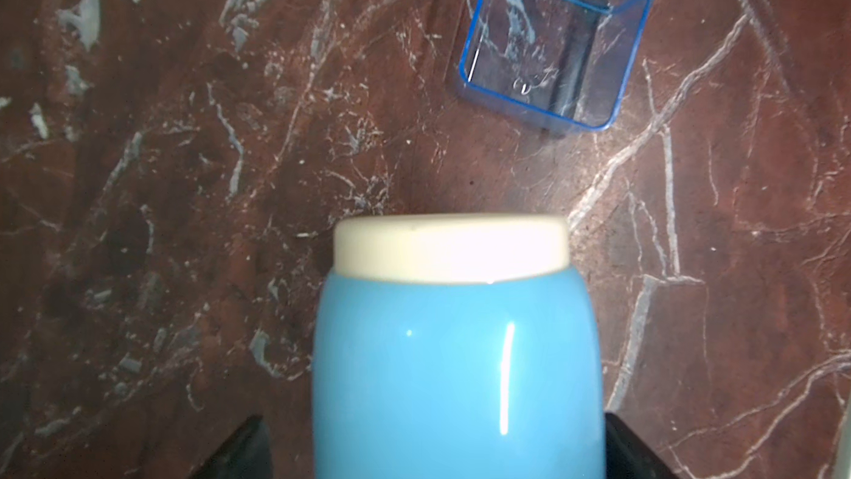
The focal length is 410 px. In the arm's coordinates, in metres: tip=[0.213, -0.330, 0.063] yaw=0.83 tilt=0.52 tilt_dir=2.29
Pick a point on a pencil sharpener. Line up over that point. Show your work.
Pencil sharpener: at (457, 373)
Going straight down, the gripper lands at: (431, 429)
Error right in the image ≈ 0.001 m
Error up in the image ≈ 0.024 m
Image right, in the arm's axes = (cos(yaw), sin(yaw)) = (cos(0.83), sin(0.83)) = (0.675, 0.738)
Image up, in the arm's axes = (-sin(yaw), cos(yaw)) = (-0.738, 0.675)
Move = error right × image right + error up × image up = 0.001 × (0.675, 0.738) + 0.024 × (-0.738, 0.675) = (-0.017, 0.017) m
Target = tip + move = (0.213, -0.330) + (-0.017, 0.017) = (0.196, -0.313) m
Distance to move = √((-0.017)² + 0.017²) = 0.024 m
Lined up before the move (within 0.02 m)? 0.024 ≥ 0.02, so no
